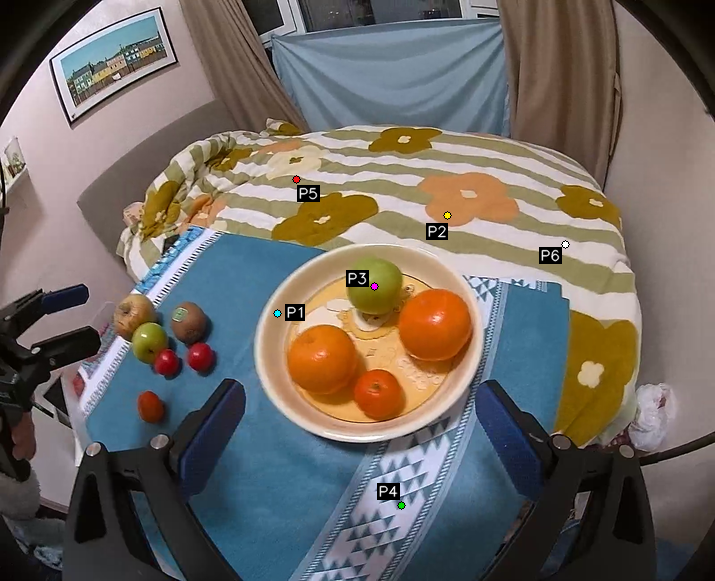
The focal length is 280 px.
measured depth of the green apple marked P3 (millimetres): 233
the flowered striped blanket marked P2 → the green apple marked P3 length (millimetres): 498
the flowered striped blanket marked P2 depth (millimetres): 634
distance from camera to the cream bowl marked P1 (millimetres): 262
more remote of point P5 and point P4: point P5
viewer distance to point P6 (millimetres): 492
